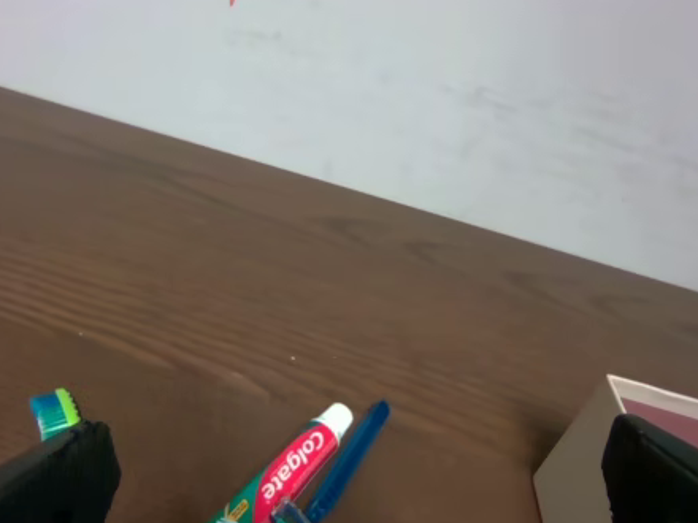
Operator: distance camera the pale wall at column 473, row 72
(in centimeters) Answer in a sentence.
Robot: The pale wall at column 473, row 72 is at a depth of 54.3 cm.
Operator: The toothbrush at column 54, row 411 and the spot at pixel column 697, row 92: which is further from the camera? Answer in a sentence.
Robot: Comparing how far the toothbrush at column 54, row 411 and the spot at pixel column 697, row 92 are from the camera, the farther is the spot at pixel column 697, row 92.
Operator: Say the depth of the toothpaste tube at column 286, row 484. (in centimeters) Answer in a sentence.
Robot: The camera is separated from the toothpaste tube at column 286, row 484 by 25.5 cm.
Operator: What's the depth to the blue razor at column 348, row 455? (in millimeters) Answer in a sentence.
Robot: In camera coordinates, the blue razor at column 348, row 455 has a depth of 289 mm.
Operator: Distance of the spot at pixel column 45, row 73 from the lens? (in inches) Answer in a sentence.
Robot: Along the camera's viewing axis, the spot at pixel column 45, row 73 is 23.6 in out.
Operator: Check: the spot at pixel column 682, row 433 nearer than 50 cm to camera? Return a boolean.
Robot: true
